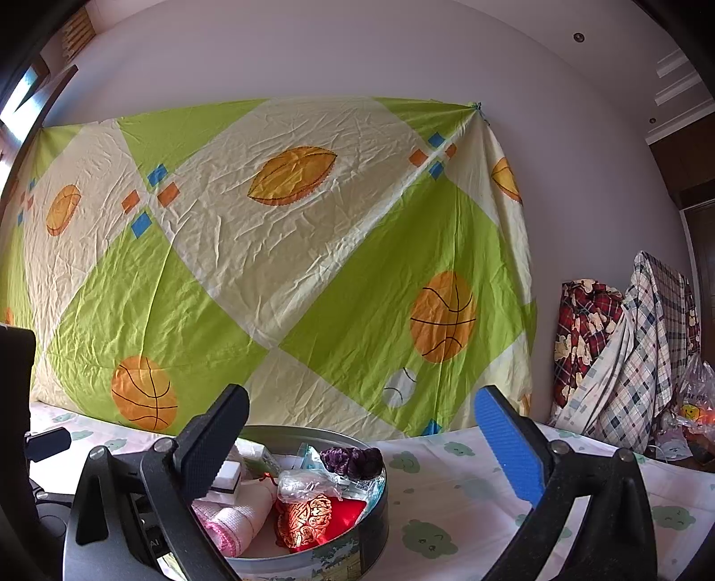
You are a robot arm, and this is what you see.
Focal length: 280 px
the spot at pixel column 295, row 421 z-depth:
432 mm
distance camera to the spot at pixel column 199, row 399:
384 mm
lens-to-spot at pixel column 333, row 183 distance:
437 mm
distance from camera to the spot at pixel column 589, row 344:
481 mm
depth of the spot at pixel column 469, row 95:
539 mm
